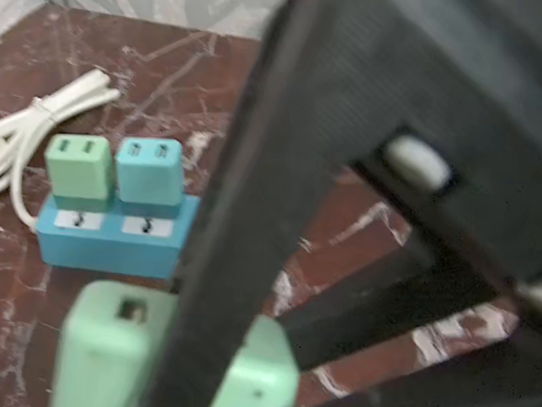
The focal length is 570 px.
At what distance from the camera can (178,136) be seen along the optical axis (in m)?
0.511

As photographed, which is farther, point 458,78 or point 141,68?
point 141,68

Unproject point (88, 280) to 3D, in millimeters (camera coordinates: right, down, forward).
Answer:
(-127, 50, 382)

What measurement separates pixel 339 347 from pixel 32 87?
52.5 centimetres

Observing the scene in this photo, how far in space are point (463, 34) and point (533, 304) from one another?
0.032 meters

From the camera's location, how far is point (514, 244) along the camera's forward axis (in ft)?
0.242

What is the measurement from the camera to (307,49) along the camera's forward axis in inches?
2.60

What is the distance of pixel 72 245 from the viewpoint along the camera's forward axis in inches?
14.79

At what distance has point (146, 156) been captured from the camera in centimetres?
36.3

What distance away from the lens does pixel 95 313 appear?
0.097 metres

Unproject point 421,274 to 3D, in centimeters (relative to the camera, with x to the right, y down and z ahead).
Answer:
(2.7, 1.3, 12.9)

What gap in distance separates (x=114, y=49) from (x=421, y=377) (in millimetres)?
594

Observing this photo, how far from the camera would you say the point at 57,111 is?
1.601 ft

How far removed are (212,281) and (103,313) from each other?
30 millimetres

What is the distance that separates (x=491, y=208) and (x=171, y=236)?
318 millimetres

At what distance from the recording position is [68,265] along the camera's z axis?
0.387 meters

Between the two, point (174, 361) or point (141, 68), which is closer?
point (174, 361)

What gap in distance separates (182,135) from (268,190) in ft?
1.479

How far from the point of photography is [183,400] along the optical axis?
0.085 meters

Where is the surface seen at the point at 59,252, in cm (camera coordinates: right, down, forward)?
(-14.8, 3.2, 38.0)
